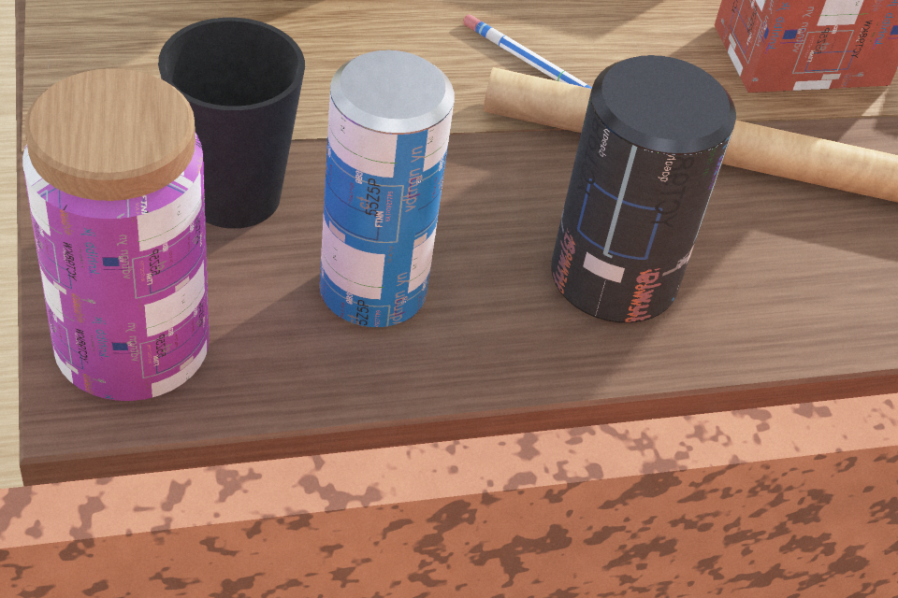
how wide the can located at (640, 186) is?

0.064 m

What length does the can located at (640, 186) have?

0.132 m

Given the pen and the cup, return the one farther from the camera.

The pen

